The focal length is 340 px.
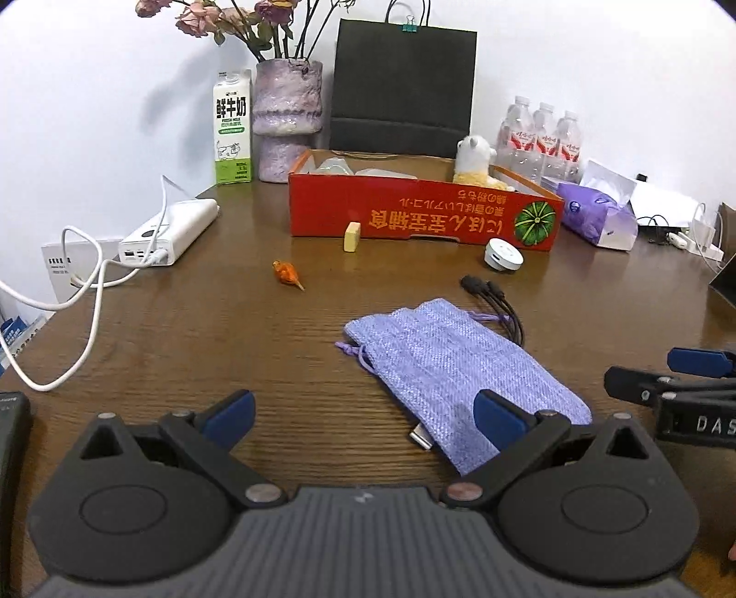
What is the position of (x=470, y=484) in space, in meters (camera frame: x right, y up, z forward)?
(0.022, -0.036, 0.062)

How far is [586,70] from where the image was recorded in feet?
1.72

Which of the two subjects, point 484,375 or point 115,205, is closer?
point 484,375

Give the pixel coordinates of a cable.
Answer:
(499, 306)

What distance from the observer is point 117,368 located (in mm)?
180

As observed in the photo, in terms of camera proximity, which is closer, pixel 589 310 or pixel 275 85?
pixel 589 310

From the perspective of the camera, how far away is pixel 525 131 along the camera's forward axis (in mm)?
596

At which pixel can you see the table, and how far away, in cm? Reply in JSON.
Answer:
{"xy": [230, 341], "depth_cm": 21.3}

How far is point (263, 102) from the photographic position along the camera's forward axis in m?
0.51

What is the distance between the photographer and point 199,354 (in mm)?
199

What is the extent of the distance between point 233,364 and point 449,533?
0.17m

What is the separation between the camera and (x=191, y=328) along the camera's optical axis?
8.70 inches

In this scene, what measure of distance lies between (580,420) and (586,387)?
0.146ft

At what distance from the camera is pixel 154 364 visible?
18.7 centimetres

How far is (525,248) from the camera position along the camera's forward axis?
1.250 feet

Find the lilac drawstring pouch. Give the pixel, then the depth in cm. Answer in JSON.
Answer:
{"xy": [460, 368], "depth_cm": 18.8}

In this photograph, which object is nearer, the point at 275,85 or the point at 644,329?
the point at 644,329

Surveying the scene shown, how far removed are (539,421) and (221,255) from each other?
1.036 feet

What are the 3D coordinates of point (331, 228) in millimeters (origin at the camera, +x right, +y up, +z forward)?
(-36, 84, 359)

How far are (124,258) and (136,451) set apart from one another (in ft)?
0.99
